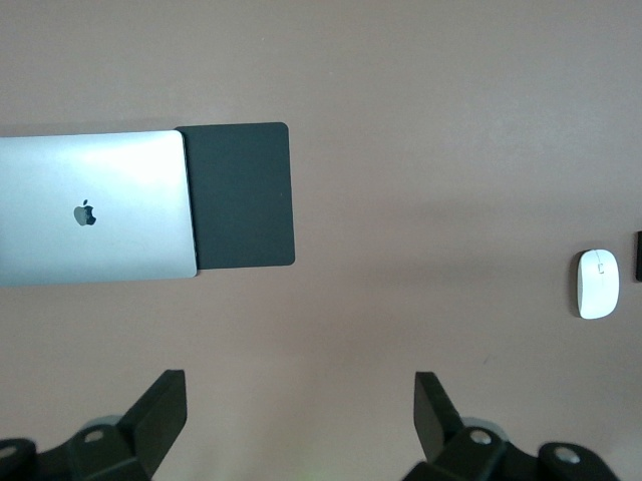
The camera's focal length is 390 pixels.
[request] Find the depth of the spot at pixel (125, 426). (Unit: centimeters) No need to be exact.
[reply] 11
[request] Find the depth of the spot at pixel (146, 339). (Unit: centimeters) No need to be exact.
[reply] 60
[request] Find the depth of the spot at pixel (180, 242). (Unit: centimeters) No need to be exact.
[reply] 56
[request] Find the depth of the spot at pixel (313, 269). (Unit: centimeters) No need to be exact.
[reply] 59
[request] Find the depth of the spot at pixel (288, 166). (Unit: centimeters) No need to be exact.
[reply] 56
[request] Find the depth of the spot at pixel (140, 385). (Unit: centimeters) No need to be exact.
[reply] 62
